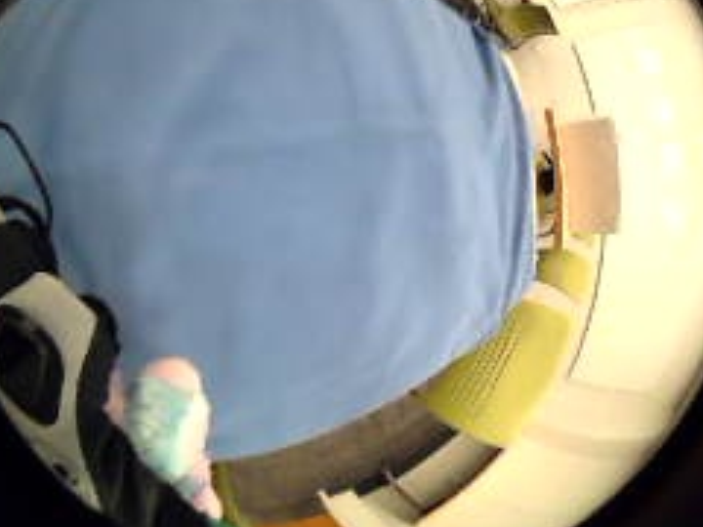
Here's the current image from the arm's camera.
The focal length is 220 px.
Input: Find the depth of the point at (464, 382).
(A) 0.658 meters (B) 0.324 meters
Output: (A) 0.658 meters
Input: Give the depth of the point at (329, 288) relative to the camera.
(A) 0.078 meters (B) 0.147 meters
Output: (B) 0.147 meters
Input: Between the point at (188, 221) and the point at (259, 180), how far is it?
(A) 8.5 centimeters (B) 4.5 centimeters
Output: (B) 4.5 centimeters
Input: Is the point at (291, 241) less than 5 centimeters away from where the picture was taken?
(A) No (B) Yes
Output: (A) No
